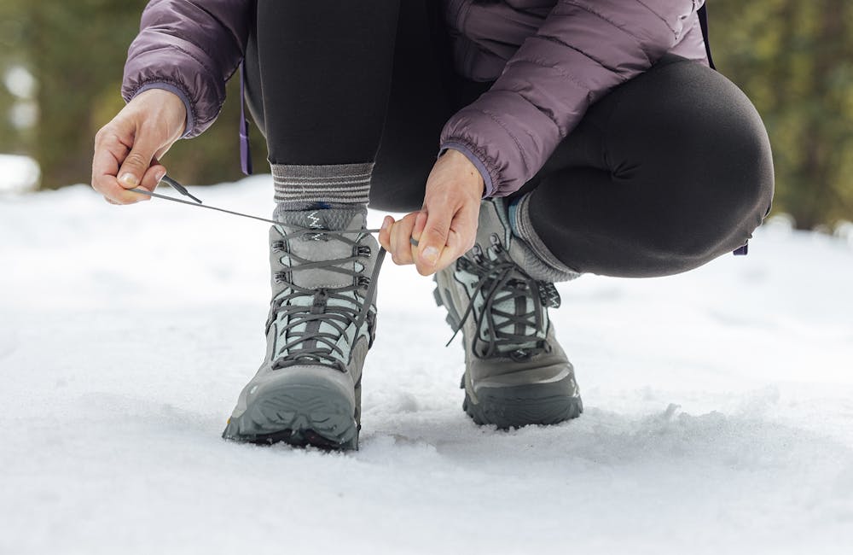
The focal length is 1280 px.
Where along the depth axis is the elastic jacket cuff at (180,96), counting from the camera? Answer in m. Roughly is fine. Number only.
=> 1.18
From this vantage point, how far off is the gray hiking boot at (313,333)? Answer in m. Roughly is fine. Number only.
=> 1.15
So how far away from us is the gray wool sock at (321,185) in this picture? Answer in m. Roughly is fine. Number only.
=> 1.17
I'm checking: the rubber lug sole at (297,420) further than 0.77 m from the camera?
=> Yes
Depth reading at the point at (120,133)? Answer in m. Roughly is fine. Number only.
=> 1.12
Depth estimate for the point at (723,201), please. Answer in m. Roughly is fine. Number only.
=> 1.16
